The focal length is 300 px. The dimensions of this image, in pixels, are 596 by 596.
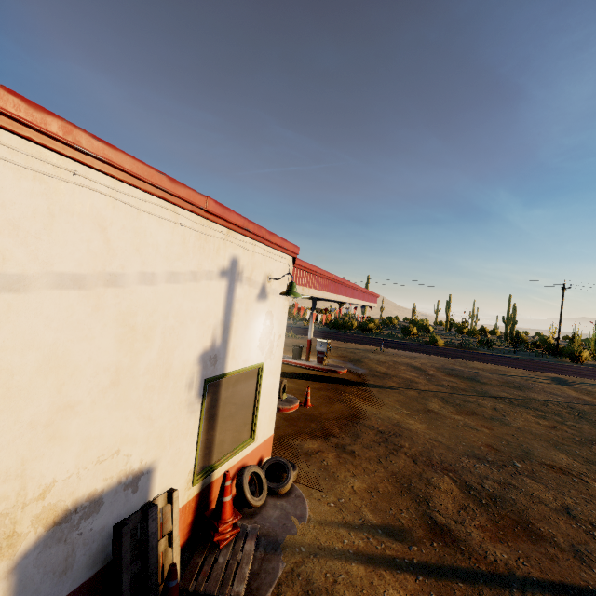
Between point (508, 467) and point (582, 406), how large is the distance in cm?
1010

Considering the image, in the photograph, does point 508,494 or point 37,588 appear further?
point 508,494

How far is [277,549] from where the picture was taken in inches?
180

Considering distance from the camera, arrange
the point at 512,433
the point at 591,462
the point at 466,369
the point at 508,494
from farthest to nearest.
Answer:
the point at 466,369 → the point at 512,433 → the point at 591,462 → the point at 508,494

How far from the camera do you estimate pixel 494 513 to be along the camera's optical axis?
6.07 meters

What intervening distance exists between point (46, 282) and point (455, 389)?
17.6 m

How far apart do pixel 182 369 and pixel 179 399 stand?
0.40 meters

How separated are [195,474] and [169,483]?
1.54 feet

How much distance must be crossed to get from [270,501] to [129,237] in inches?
209

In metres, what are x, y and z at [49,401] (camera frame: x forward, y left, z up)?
(2.55, 2.12, -0.89)

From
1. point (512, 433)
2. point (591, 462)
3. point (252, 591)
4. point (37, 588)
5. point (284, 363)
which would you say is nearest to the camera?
point (37, 588)

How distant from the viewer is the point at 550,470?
8.05 metres

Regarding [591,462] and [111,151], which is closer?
[111,151]

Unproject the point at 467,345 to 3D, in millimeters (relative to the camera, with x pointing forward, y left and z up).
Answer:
(35125, -20032, -5653)

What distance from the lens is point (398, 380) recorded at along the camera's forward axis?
1652 centimetres

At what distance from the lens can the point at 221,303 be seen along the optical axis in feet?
14.9

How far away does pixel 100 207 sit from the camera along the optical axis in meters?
2.76

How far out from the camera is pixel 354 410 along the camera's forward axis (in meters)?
11.2

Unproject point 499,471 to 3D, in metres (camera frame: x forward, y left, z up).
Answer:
(7.78, -5.26, -4.53)

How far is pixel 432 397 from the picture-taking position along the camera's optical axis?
14.0m

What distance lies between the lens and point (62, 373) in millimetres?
2621

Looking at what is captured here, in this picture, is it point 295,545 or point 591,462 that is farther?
point 591,462

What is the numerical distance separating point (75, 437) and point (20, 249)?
5.74 ft
